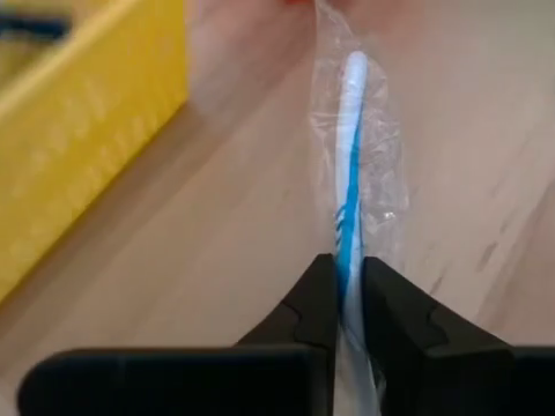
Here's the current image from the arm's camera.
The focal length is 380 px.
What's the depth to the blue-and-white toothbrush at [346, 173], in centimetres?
About 12.9 centimeters
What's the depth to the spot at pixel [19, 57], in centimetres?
About 15.1 centimeters
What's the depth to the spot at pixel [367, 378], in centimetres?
About 10.3 centimeters
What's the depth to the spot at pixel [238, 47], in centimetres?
About 16.3 centimeters
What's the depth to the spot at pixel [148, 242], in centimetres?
About 13.1 centimeters
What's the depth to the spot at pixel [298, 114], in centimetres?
About 14.8 centimeters
